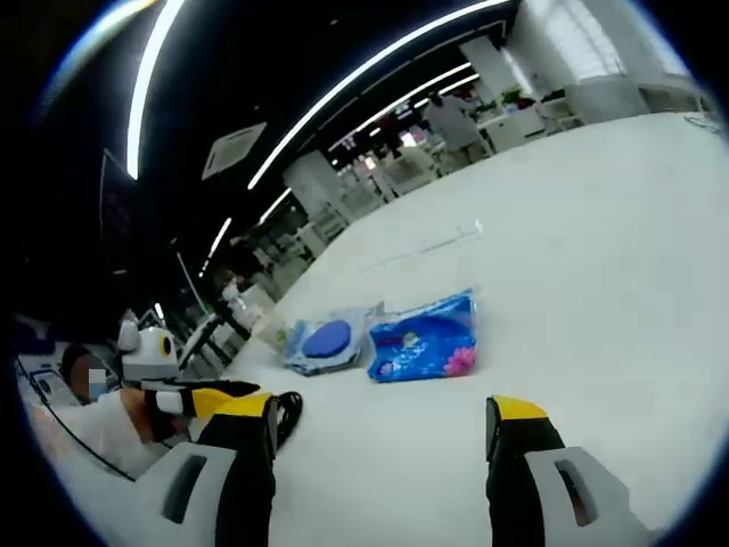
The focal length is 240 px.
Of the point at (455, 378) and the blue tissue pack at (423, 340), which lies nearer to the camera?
the point at (455, 378)
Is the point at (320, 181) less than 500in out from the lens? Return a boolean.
true
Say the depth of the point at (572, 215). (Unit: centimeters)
~25.0cm
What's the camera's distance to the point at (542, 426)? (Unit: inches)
~2.6in
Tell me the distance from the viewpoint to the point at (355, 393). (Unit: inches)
~10.2in
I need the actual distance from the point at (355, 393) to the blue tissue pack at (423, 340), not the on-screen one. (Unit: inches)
~3.9in
